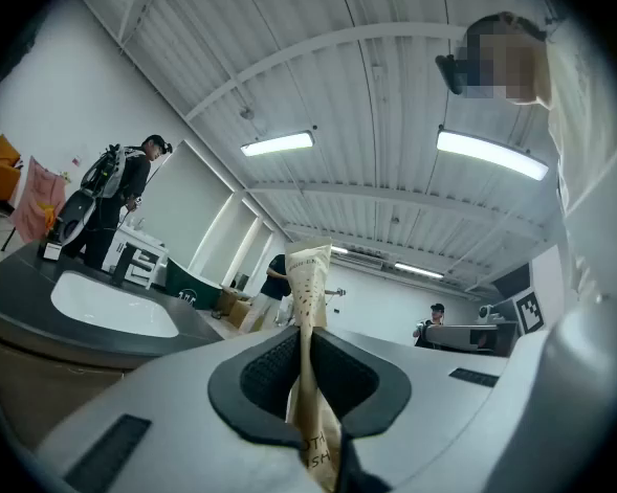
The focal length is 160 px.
how much farther pixel (371, 263) is than pixel (183, 329): 12.6 feet
depth of pixel (414, 264): 12.3 feet
depth reading for pixel (442, 165): 4.7 feet
straight-line distance pixel (371, 263) to pixel (426, 172): 10.1 feet
pixel (426, 172) vs pixel (216, 261) farther: Pixel (216, 261)
pixel (252, 204) camera distance: 13.0 feet
